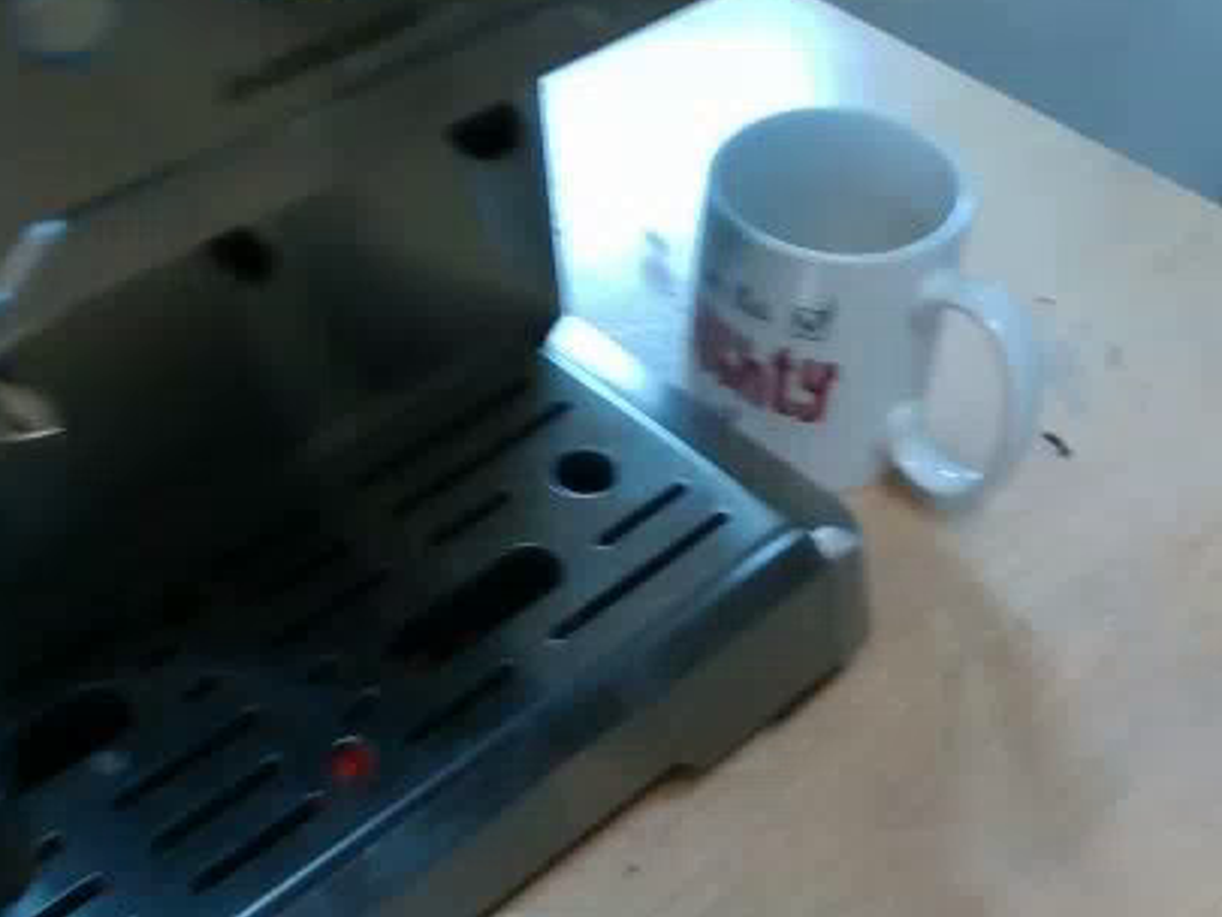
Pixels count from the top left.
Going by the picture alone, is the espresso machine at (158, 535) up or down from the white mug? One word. down
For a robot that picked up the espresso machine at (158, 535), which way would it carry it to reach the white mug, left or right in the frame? right
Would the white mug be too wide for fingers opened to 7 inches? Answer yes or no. no
